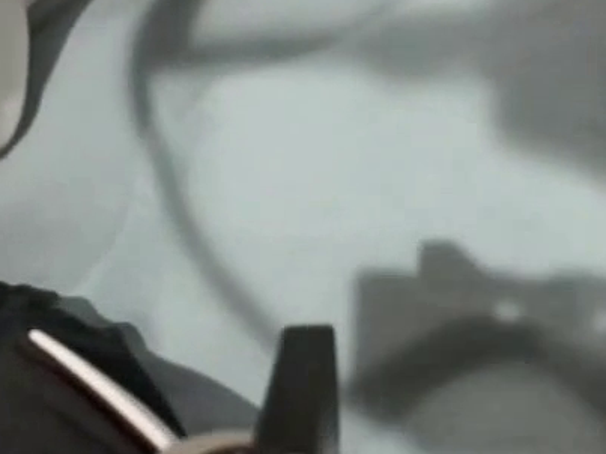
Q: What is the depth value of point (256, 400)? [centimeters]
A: Point (256, 400) sits about 24.7cm away.
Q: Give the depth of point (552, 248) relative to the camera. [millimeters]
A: Its depth is about 222mm.
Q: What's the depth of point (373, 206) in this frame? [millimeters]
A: Maybe 237mm.
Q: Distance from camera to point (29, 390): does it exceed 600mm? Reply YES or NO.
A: NO
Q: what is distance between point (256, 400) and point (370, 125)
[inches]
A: Somewhere around 2.6in.
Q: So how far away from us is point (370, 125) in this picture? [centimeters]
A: 23.8cm.
